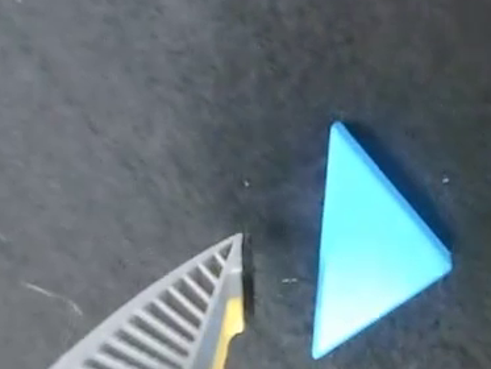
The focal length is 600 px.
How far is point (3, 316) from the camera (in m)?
0.14
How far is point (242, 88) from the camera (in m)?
0.12
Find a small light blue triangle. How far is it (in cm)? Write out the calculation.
Position in the image: (373, 236)
Edges: (320, 239), (450, 249)
Span in the image = √((450 - 320)² + (249 - 239)²) = 130 px
Physical span ≈ 2.4 cm
Distance = focal length · physical span / span in the image = 600 · 2.4 / 130 = 11.1 cm
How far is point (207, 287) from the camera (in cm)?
10.8
